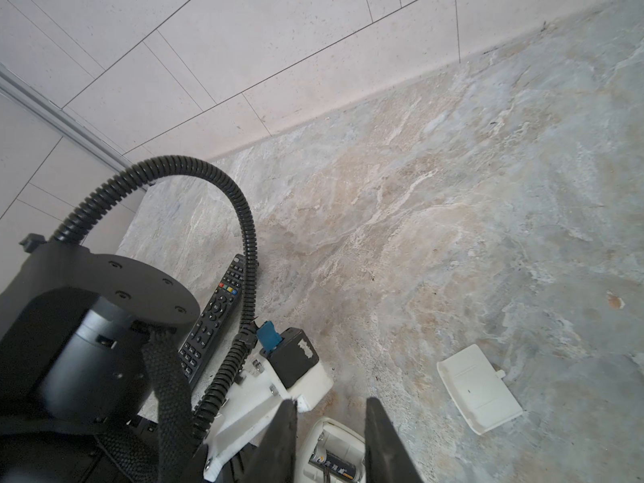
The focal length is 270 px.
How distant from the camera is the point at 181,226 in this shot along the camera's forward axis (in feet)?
1.696

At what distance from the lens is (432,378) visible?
0.208m

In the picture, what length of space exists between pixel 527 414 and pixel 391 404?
0.092 m

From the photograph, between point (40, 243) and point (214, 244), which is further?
point (214, 244)

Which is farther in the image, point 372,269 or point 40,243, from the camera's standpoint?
point 372,269

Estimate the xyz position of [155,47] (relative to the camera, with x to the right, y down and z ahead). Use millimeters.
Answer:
(-264, -286, 453)

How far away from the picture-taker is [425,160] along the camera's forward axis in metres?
0.316

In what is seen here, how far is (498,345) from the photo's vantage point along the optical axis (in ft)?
0.653

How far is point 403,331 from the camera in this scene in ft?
0.774

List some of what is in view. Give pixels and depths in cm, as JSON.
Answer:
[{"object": "white cover", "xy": [479, 389], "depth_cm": 18.9}, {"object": "battery", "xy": [334, 463], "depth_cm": 19.2}, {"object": "black remote", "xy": [213, 322], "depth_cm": 32.9}]

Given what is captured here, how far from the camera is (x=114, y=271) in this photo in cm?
12.9

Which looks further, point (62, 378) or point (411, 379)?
point (411, 379)

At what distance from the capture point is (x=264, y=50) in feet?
1.411

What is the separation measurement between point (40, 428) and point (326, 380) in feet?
0.476

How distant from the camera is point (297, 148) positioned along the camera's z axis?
453 mm

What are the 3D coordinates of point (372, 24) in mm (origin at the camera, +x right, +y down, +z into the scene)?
(67, -268, 379)

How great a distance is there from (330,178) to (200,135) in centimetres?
35.9

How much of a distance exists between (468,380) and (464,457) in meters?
0.047
